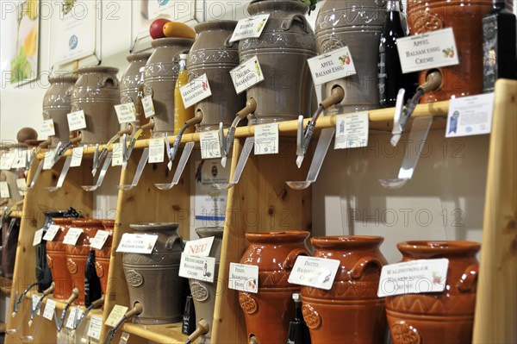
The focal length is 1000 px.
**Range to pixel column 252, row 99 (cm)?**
254.4

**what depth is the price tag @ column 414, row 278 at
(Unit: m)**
2.114

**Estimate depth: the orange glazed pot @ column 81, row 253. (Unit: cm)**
317.5

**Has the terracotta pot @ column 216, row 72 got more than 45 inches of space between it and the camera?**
yes

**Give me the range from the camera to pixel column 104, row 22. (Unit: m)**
3.898

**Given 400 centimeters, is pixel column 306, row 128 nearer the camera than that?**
yes

